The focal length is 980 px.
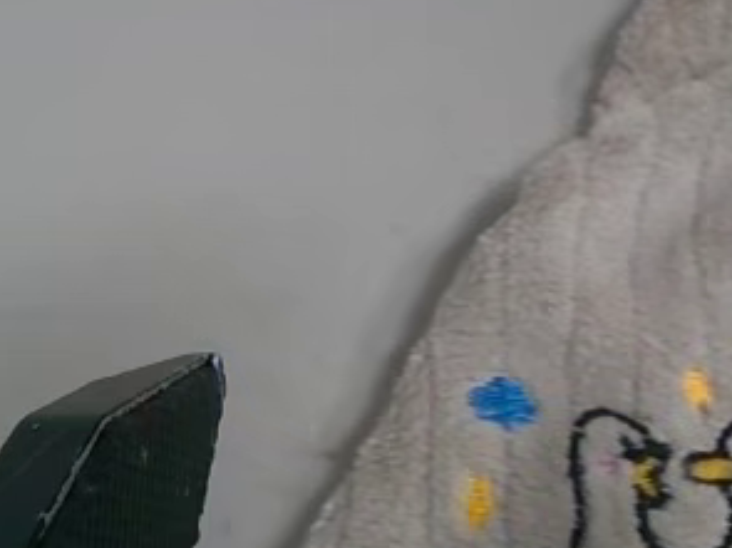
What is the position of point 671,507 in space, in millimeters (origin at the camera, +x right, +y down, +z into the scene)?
(45, 35, 141)

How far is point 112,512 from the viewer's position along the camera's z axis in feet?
0.255

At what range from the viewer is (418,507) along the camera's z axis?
0.143 m

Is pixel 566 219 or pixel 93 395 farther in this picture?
pixel 566 219

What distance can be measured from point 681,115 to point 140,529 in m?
0.145

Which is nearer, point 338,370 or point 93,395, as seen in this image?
point 93,395

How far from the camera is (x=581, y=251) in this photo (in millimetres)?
171

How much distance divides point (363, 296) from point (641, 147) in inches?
2.46

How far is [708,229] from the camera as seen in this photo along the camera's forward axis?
0.567 ft

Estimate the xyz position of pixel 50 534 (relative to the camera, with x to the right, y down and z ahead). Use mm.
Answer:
(-21, 18, 68)

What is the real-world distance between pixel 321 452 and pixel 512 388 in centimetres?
3.2

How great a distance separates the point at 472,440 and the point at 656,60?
0.098 m

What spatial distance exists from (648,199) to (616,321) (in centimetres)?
2.9

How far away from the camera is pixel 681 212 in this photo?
176 mm

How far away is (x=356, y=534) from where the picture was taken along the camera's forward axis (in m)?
0.141

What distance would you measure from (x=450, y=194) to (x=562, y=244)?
0.024 m

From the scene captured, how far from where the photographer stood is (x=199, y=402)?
0.099 meters

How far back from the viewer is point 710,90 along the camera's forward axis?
0.195 meters

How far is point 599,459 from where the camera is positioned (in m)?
0.146

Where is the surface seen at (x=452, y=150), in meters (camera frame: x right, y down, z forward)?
(0.017, -0.024, 0.190)
